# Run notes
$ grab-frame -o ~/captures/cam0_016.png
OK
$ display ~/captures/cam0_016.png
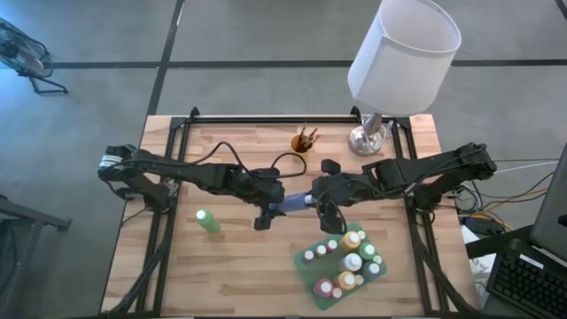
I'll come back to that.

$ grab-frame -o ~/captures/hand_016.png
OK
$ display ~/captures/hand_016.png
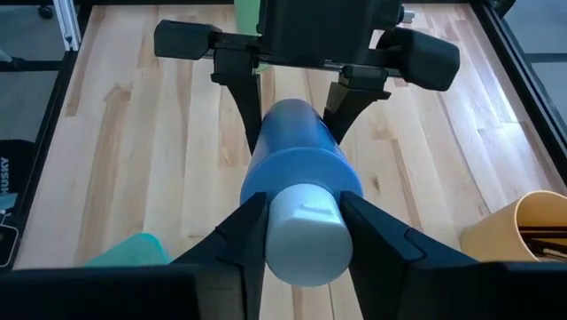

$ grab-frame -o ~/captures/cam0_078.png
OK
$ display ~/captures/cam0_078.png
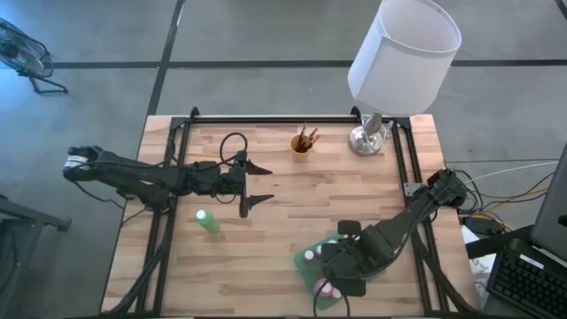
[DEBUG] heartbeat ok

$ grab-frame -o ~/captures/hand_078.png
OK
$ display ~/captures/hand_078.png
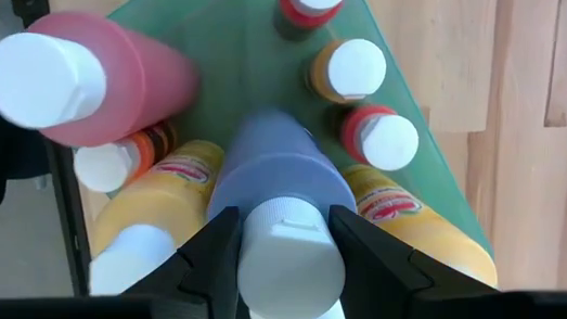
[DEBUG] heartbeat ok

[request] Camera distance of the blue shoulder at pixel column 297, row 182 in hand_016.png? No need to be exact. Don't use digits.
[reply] eleven centimetres
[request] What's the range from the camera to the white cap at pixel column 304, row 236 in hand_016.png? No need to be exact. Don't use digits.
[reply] nine centimetres
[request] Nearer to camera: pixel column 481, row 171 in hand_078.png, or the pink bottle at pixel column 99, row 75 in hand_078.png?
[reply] the pink bottle at pixel column 99, row 75 in hand_078.png
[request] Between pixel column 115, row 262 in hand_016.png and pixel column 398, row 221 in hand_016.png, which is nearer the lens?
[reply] pixel column 398, row 221 in hand_016.png
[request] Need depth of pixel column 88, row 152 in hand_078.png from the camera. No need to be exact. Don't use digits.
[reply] sixteen centimetres
